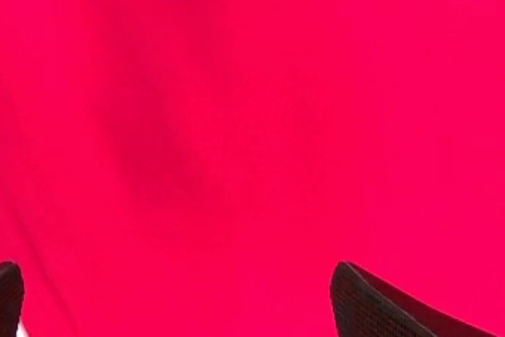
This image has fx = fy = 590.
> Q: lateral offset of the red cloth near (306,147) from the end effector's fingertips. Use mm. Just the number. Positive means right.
+44
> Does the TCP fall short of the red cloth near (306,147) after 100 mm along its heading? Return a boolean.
False
